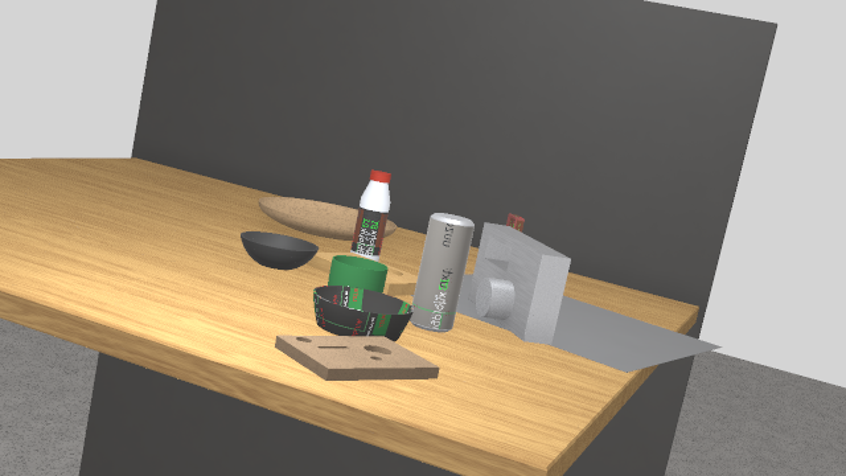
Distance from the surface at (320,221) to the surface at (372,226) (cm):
32.3
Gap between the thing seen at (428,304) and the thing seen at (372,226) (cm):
29.4
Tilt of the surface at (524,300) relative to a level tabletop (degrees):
90
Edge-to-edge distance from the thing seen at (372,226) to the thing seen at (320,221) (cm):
8.4
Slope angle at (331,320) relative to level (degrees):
72
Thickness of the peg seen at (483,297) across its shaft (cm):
5.0
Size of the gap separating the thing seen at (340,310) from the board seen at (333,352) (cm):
1.1
